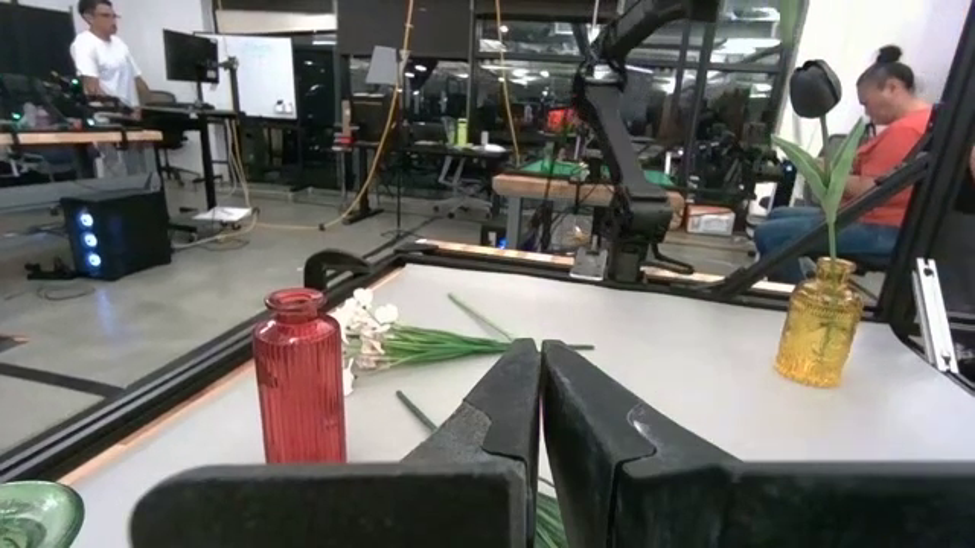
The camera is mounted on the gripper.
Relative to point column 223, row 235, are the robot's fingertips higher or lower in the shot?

lower

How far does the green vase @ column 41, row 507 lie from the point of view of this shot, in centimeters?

approximately 13.8cm

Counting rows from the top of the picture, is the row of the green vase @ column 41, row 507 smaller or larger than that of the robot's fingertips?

larger

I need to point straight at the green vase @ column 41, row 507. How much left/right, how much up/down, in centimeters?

13.7cm to the left; 5.2cm down

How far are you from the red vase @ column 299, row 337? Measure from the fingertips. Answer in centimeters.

approximately 21.7cm

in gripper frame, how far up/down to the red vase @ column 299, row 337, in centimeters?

7.5cm down

